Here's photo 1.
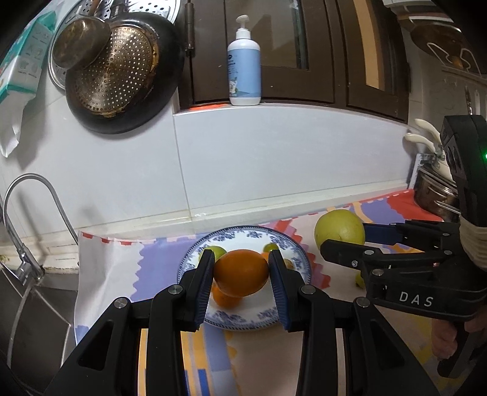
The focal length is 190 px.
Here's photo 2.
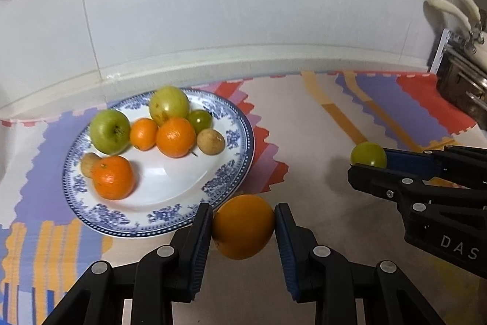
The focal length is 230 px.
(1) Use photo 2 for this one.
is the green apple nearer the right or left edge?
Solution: Left
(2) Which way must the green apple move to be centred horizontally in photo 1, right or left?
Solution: Left
